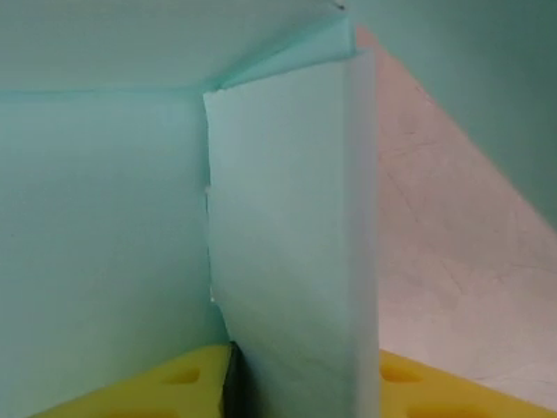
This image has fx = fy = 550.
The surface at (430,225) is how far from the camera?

Approx. 20.7cm

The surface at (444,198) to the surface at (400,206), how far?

Approx. 1.8cm

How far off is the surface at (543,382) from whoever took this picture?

Approx. 19.9cm

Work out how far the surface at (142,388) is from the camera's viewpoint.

Approx. 7.6cm

